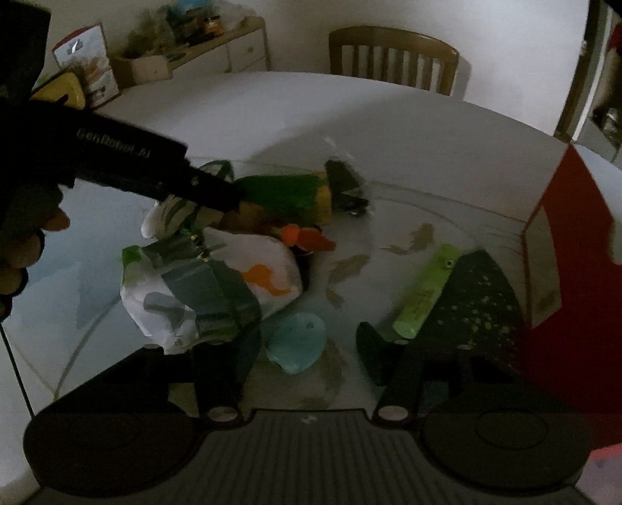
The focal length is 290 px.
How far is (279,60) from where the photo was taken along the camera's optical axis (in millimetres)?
1009

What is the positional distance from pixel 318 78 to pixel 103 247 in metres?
0.433

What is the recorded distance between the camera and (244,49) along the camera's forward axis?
2.700 feet

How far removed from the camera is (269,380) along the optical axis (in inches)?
6.57

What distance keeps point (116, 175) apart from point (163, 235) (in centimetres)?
7.4

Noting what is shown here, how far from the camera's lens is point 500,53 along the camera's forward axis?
69.1 cm

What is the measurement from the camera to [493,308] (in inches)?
7.29

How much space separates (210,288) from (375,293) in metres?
0.111

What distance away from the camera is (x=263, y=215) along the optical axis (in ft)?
0.697

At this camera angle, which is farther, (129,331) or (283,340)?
(129,331)

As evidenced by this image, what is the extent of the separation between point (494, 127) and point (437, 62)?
0.657 metres

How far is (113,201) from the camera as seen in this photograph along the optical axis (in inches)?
10.99

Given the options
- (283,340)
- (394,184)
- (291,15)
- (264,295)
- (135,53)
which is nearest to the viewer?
(283,340)

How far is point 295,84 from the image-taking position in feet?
1.410

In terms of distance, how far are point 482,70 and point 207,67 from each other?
0.978 m

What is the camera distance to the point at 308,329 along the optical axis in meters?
0.152

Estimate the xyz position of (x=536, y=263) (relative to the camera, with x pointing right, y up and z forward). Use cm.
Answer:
(18.4, -0.2, 18.2)

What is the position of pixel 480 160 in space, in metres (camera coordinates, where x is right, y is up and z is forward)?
(0.209, 0.122, 0.294)

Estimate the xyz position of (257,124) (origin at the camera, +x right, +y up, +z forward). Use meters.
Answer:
(-0.066, 0.178, 0.349)

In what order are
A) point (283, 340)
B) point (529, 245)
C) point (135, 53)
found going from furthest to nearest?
1. point (135, 53)
2. point (529, 245)
3. point (283, 340)

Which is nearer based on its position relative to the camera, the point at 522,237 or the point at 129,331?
the point at 129,331

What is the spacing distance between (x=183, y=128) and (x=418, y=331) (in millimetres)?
395

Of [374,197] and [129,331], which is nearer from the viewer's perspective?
[129,331]
